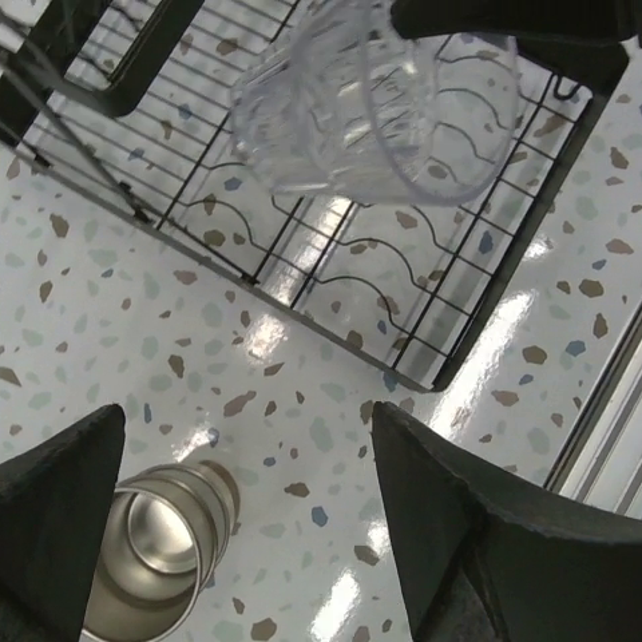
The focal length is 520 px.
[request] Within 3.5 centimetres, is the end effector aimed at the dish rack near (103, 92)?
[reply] No.
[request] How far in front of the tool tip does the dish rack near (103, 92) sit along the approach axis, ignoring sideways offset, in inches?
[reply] 4.6 inches.
